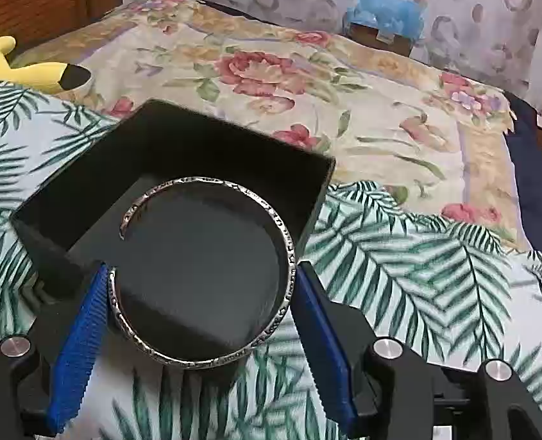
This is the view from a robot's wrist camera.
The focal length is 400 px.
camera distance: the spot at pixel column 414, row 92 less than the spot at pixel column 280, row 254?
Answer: no
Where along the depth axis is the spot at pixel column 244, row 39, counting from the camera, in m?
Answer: 1.175 meters
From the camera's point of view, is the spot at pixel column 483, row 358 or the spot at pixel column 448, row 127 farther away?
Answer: the spot at pixel column 448, row 127
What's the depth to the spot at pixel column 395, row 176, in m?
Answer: 0.775 meters
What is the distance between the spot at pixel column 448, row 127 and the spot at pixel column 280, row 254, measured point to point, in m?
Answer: 1.015 meters
